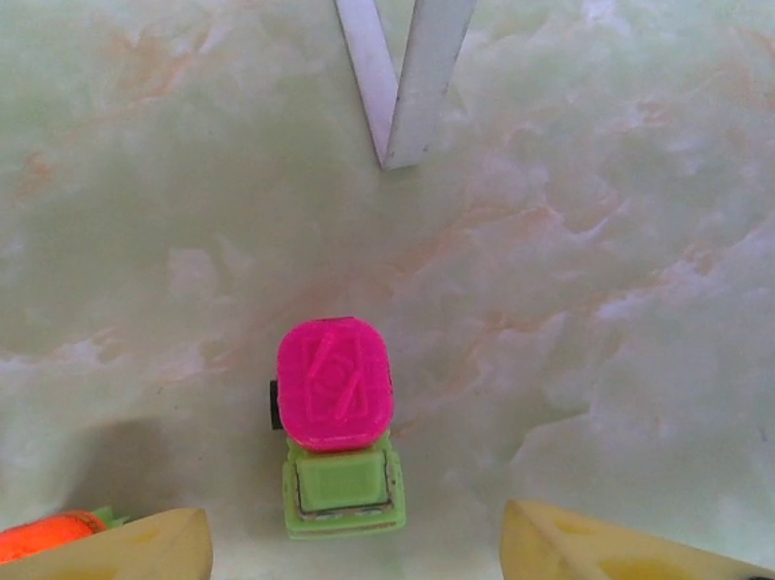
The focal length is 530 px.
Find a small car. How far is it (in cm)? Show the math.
Pixel: (332, 390)
Endpoints: (287, 433), (389, 421)
Size in pixels = sqrt((389 - 287)^2 + (433 - 421)^2) = 103 px
True size ≈ 2.2 cm
Distance from the camera = focal length * true size / size in pixels = 530 * 2.2 / 103 = 11.3 cm
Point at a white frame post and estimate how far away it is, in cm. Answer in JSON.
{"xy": [401, 108], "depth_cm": 12.6}
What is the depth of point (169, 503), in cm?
13.9
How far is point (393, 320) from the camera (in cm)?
15.1
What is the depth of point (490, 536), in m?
0.140
